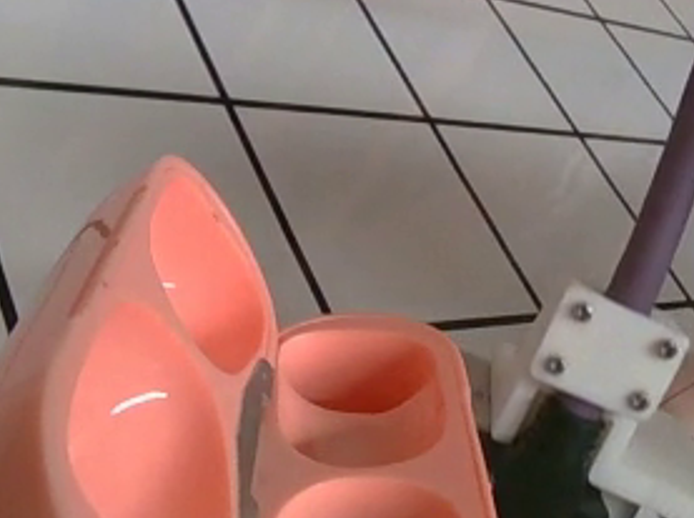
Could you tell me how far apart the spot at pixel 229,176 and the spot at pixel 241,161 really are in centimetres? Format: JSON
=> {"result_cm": 1.1}
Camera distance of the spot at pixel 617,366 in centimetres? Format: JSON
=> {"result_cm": 14.8}
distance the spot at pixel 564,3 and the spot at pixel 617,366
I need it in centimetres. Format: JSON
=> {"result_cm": 46.9}
